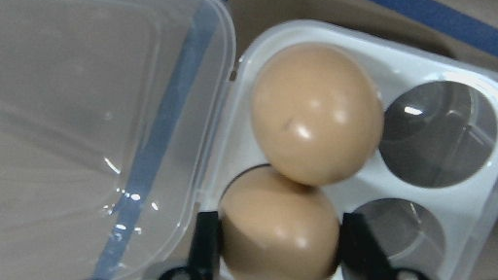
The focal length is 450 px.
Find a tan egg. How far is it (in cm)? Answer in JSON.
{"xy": [279, 234], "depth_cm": 13.6}
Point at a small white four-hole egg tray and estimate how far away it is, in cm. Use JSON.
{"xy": [496, 183], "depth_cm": 15.9}
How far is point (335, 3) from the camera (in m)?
0.177
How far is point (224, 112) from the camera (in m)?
0.161
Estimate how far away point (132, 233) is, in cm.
20.7
